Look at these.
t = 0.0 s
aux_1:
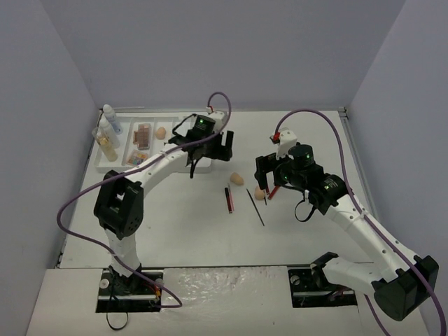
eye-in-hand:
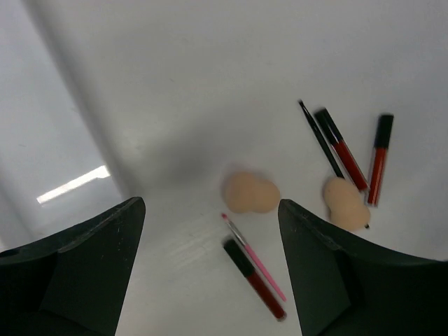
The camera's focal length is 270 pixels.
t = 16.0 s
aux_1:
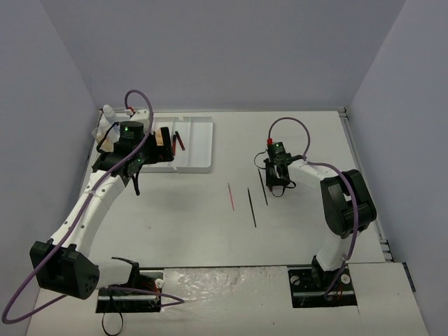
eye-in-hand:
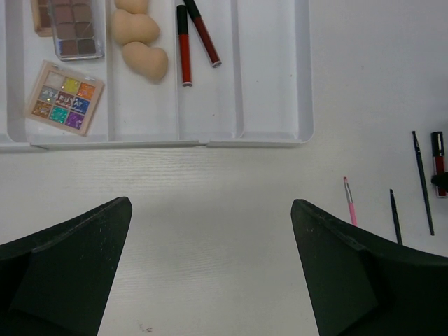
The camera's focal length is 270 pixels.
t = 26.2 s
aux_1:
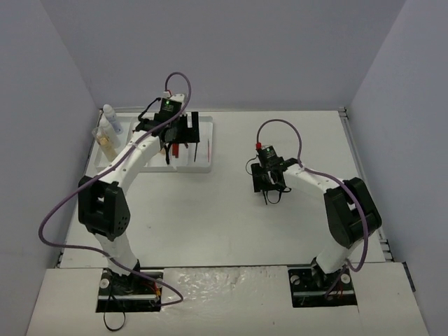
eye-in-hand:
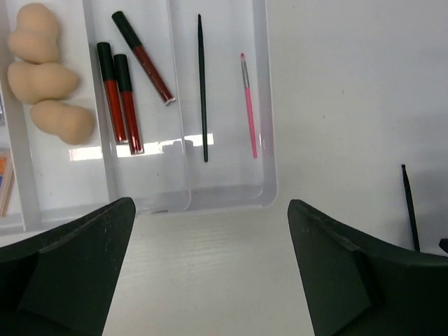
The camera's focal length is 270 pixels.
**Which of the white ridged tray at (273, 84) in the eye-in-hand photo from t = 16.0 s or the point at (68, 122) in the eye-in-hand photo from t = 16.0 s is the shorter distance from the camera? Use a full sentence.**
In the depth comparison of the white ridged tray at (273, 84) in the eye-in-hand photo from t = 16.0 s and the point at (68, 122) in the eye-in-hand photo from t = 16.0 s, the closer one is the point at (68, 122) in the eye-in-hand photo from t = 16.0 s.

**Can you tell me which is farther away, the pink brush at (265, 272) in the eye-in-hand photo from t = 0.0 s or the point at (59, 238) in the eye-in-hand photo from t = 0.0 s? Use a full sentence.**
Between the pink brush at (265, 272) in the eye-in-hand photo from t = 0.0 s and the point at (59, 238) in the eye-in-hand photo from t = 0.0 s, the object deeper in the scene is the pink brush at (265, 272) in the eye-in-hand photo from t = 0.0 s.

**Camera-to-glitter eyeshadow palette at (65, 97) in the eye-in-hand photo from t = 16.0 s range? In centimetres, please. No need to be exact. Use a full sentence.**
By my estimate, the glitter eyeshadow palette at (65, 97) in the eye-in-hand photo from t = 16.0 s is 33 cm from the camera.

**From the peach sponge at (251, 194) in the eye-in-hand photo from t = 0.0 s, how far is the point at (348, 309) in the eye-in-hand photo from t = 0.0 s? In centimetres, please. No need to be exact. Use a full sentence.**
A string stretched from the peach sponge at (251, 194) in the eye-in-hand photo from t = 0.0 s to the point at (348, 309) in the eye-in-hand photo from t = 0.0 s would measure 17 cm.

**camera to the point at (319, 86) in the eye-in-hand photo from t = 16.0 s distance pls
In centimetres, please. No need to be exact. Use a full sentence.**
The estimated depth of the point at (319, 86) in the eye-in-hand photo from t = 16.0 s from the camera is 39 cm.

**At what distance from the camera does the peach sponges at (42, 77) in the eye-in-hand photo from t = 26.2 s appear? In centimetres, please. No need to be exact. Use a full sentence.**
From where the picture was taken, the peach sponges at (42, 77) in the eye-in-hand photo from t = 26.2 s is about 25 cm away.

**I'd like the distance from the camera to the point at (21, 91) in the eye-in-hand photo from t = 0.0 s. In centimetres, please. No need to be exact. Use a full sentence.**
The distance from the camera to the point at (21, 91) in the eye-in-hand photo from t = 0.0 s is 22 cm.

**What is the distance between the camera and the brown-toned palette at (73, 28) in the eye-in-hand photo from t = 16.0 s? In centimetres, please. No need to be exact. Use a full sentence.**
Measured from the camera, the brown-toned palette at (73, 28) in the eye-in-hand photo from t = 16.0 s is 32 cm away.

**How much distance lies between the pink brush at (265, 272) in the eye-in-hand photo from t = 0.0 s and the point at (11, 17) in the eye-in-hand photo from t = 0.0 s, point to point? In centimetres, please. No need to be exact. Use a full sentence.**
Measured in 3D, the distance from the pink brush at (265, 272) in the eye-in-hand photo from t = 0.0 s to the point at (11, 17) in the eye-in-hand photo from t = 0.0 s is 32 cm.

